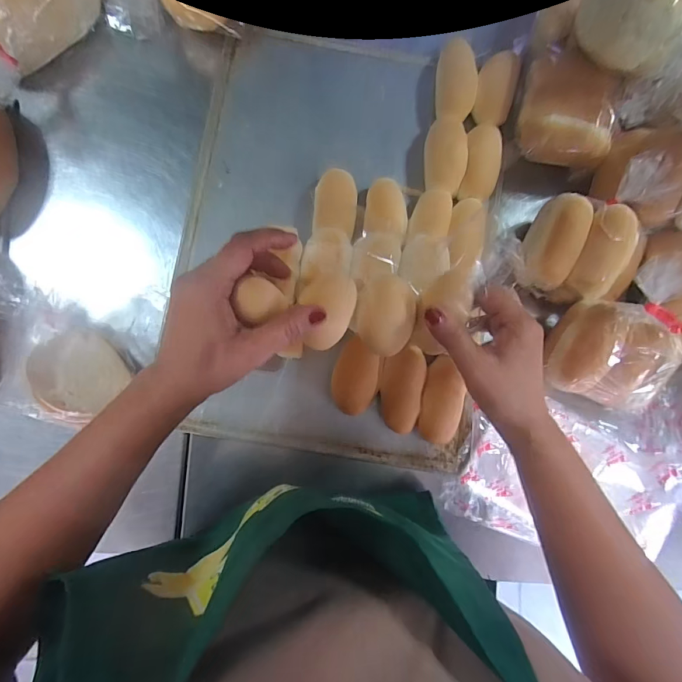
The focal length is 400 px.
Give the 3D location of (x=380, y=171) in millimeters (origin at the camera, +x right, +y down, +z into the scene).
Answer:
(44, -186, 439)

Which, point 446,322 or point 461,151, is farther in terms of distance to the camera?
point 461,151

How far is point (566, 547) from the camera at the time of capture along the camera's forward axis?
284 mm

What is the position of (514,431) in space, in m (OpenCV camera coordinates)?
(0.127, 0.067, 0.292)

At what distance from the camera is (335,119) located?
43.9cm

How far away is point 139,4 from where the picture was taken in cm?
41.3

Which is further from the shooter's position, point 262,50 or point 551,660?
point 262,50

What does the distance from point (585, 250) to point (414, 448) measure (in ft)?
0.832

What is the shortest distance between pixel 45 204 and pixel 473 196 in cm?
45.2

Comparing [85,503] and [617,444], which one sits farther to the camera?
[617,444]

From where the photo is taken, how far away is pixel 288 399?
0.413m

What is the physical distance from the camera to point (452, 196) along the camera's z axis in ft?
1.381

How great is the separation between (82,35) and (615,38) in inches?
20.74

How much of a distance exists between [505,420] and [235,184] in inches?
13.83

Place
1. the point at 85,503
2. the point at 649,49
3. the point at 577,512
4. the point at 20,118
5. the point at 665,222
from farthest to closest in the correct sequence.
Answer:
1. the point at 20,118
2. the point at 665,222
3. the point at 649,49
4. the point at 577,512
5. the point at 85,503

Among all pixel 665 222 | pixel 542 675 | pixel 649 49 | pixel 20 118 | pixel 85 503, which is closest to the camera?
pixel 542 675

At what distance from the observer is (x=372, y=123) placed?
17.42 inches

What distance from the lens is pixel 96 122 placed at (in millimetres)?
435

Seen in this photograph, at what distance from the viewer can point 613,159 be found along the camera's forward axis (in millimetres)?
396

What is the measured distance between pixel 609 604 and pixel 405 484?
184 millimetres

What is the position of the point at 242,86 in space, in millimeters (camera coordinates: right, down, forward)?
(-108, -278, 436)

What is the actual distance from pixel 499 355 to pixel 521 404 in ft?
0.131

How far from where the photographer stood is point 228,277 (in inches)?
10.35
